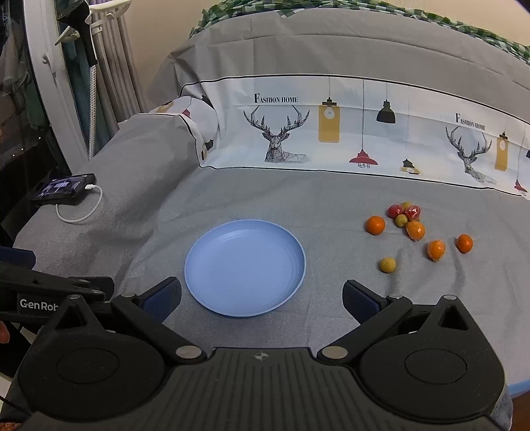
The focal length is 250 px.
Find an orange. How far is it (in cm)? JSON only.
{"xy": [374, 226], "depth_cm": 43.4}
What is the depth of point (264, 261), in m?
0.417
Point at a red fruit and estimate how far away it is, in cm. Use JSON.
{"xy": [394, 210], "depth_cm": 45.7}
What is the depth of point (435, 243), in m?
0.369
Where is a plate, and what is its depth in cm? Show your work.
Position in the image: (243, 268)
Opposite edges: (184, 268), (305, 268)
Apparent size = 305 − 184 = 121 px
True size ≈ 19.6 cm
Distance from the camera = focal length × true size / apparent size = 250 × 19.6 / 121 = 40.5 cm
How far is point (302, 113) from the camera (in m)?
0.656
